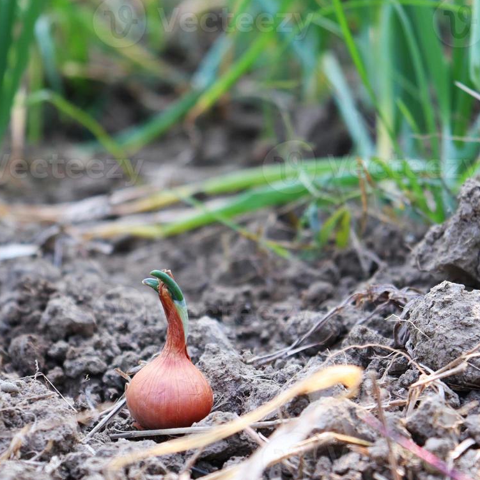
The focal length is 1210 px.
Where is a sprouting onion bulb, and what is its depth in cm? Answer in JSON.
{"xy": [169, 372], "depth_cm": 41.8}
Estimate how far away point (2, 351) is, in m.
0.491
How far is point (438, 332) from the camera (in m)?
0.426
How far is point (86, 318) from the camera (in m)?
0.499
